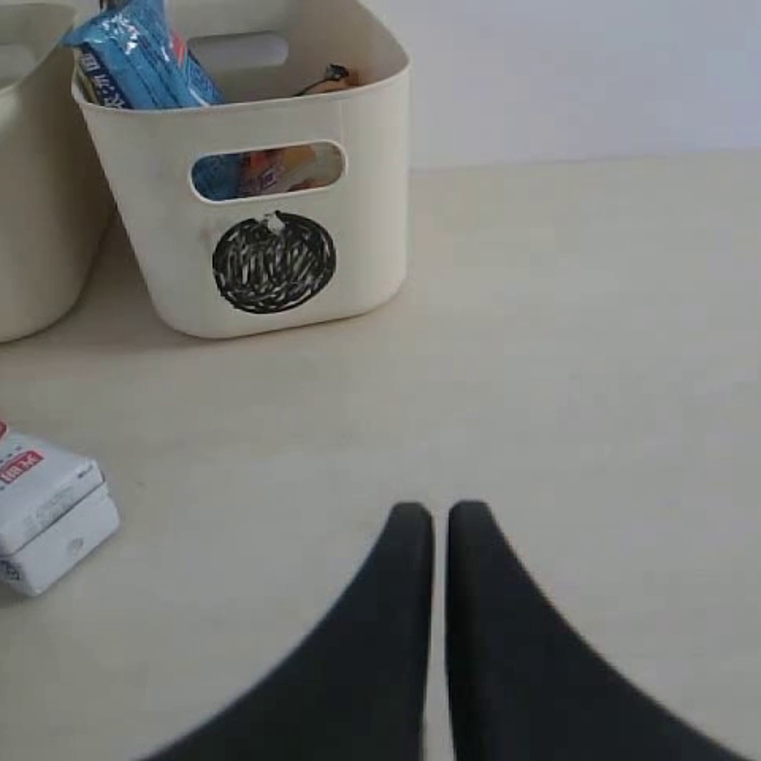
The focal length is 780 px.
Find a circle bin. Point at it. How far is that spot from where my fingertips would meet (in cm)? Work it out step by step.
Where the fingertips would meet: pixel (447, 554), depth ~ 12.0 cm
Circle bin: pixel (194, 241), depth ~ 41.7 cm
Forward = object depth - fingertip depth = 41.7 - 12.0 = 29.7 cm
Right of the fingertips ~ -13.6 cm
Down from the fingertips ~ -8.8 cm
Distance = sqrt(forward**2 + right**2 + down**2) = sqrt(29.7**2 + (-13.6)**2 + (-8.8)**2) = 33.8 cm
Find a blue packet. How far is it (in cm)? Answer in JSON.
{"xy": [133, 64], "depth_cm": 41.7}
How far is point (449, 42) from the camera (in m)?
0.606
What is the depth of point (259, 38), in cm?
58.7
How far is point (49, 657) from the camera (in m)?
0.302
